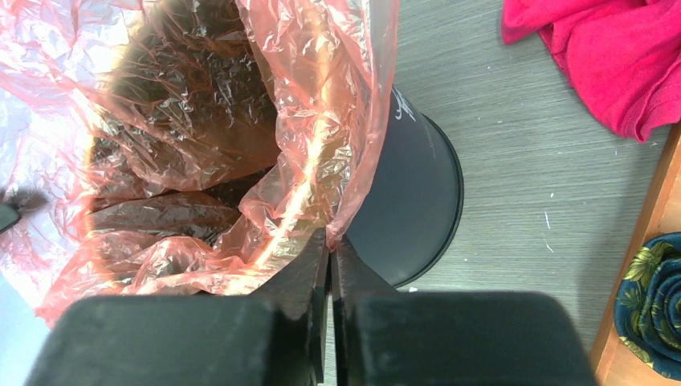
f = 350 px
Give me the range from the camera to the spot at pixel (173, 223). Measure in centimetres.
It's about 24.4 cm away.
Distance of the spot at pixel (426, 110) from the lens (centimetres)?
The depth is 40.9 cm.
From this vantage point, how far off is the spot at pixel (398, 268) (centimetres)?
Somewhere near 32.8 cm.
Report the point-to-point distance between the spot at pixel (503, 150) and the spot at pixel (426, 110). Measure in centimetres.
Somewhere around 10.0 cm.
